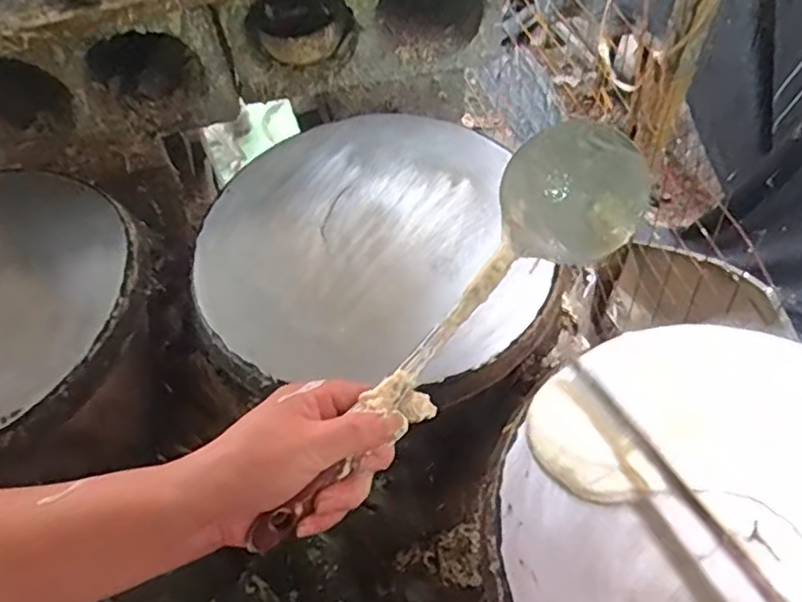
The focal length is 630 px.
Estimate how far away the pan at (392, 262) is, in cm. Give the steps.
Endpoints: (191, 273), (555, 271)
Real size: about 38.5 cm
Apparent size = sqrt((555 - 191)^2 + (273 - 271)^2) = 364 px
Depth = focal length * real size / apparent size = 630 * 38.5 / 364 = 66.6 cm
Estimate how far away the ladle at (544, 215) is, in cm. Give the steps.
Endpoints: (247, 536), (650, 184)
Real size: about 33.3 cm
Apparent size = sqrt((650 - 247)^2 + (536 - 184)^2) = 535 px
Depth = focal length * real size / apparent size = 630 * 33.3 / 535 = 39.2 cm
